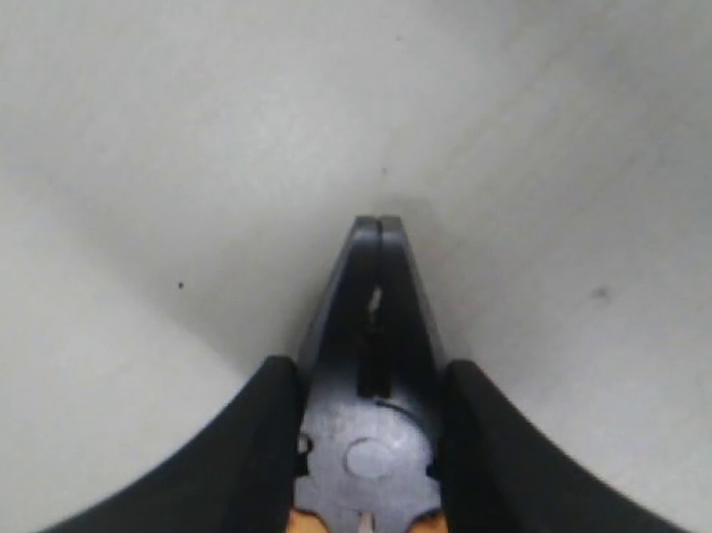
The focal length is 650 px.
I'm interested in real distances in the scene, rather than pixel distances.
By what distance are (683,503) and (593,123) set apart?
0.238ft

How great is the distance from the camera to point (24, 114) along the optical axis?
4.68 inches

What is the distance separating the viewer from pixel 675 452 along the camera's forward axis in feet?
0.40

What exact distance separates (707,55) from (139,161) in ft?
0.31

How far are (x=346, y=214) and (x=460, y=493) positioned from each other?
49 millimetres

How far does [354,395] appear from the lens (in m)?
0.11

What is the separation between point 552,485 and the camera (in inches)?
3.03

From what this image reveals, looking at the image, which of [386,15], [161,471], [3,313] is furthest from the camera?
[3,313]

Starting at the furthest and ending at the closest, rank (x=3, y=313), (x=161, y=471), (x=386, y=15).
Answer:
(x=3, y=313) → (x=386, y=15) → (x=161, y=471)

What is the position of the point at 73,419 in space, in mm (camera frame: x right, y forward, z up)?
(-59, 139, -32)

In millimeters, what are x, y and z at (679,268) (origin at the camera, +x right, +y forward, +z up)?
(54, 110, 0)

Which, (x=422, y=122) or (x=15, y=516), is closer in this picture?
(x=422, y=122)

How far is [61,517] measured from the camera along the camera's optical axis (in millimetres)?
148

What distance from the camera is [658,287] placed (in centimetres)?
11.2

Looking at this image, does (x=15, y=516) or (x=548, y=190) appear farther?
(x=15, y=516)

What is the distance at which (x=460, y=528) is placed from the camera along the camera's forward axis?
0.327 ft

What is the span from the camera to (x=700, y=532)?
125 mm

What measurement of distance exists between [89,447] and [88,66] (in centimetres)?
7.9

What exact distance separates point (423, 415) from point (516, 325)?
0.079 feet

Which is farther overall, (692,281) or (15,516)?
(15,516)

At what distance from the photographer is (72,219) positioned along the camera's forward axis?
0.12 m

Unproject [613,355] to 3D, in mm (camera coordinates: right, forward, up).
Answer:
(45, 117, -16)

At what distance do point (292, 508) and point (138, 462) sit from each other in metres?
0.04
